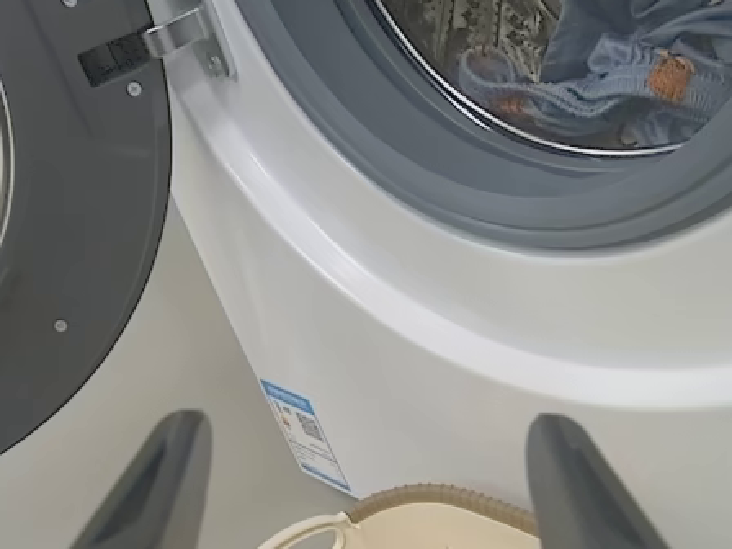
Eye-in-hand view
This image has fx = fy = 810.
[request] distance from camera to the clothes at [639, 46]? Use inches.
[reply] Depth: 17.7 in.
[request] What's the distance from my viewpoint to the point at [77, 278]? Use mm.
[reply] Approximately 493 mm.
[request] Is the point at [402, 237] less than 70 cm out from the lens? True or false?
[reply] true
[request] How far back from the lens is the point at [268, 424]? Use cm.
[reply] 87.2 cm.
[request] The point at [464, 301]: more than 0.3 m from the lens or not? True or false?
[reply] true
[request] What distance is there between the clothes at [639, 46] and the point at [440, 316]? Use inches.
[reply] ~7.2 in
